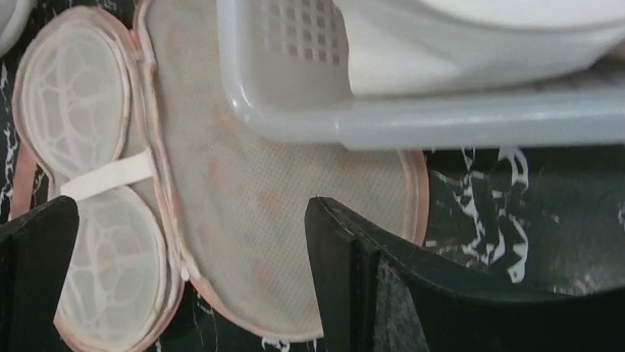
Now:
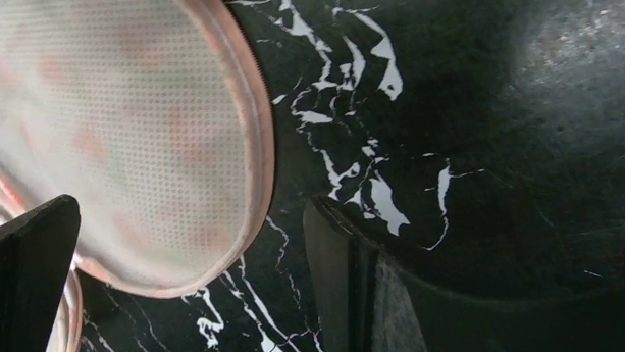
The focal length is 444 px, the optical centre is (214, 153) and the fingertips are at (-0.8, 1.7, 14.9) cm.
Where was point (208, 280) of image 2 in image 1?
[299, 339]
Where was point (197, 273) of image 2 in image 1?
[296, 330]
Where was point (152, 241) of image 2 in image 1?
[277, 290]
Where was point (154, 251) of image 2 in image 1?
[273, 298]
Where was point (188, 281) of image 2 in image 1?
[284, 331]
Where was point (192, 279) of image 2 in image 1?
[289, 331]
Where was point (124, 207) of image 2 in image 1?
[270, 257]
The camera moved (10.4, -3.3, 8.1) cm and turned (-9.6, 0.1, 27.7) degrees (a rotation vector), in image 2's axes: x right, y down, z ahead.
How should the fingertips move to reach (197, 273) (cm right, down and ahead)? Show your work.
Match in image 1: (296, 330)
Lens distortion: small
Without the rotation = (296, 330) rotated by (9.6, -0.1, -27.7) degrees = (344, 196)
Disparity in x = 344 - 197 = 147 px
Pixels from centre = 344 - 214 = 130 px
Depth = (focal length * move right - pixels from centre * move ahead) / disparity = (444 * 10.4 - 130 * 8.1) / 147 = (4617.6 - 1053) / 147 = 3564.6 / 147 = 24.2 cm
Right of the camera = (x - centre x) * depth / focal length = (197 - 214) * 24.2 / 444 = -0.9 cm
Down from the camera = (y - centre y) * depth / focal length = (273 - 153) * 24.2 / 444 = 6.5 cm
From the fingertips = (right, down, depth) - fingertips = (-0.9, 6.5, 24.2) - (-0.8, 1.7, 14.9) = (-0.1, 4.8, 9.3) cm
Between the fingers? no
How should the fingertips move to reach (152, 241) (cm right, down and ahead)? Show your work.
Match in image 1: (277, 290)
Lens distortion: small
Without the rotation = (277, 290) rotated by (9.6, -0.1, -27.7) degrees = (312, 172)
Disparity in x = 312 - 152 = 160 px
Pixels from centre = 312 - 214 = 98 px
Depth = (focal length * move right - pixels from centre * move ahead) / disparity = (444 * 10.4 - 98 * 8.1) / 160 = (4617.6 - 793.8) / 160 = 3823.8 / 160 = 23.9 cm
Right of the camera = (x - centre x) * depth / focal length = (152 - 214) * 23.9 / 444 = -3.3 cm
Down from the camera = (y - centre y) * depth / focal length = (241 - 153) * 23.9 / 444 = 4.7 cm
From the fingertips = (right, down, depth) - fingertips = (-3.3, 4.7, 23.9) - (-0.8, 1.7, 14.9) = (-2.5, 3.0, 9.0) cm
Between the fingers? no
